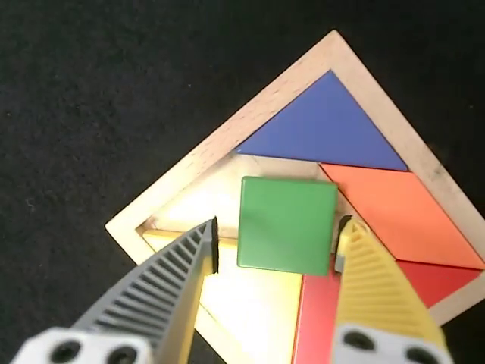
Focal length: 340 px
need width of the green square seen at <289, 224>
0.035 m
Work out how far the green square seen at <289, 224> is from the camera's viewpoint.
0.129 m
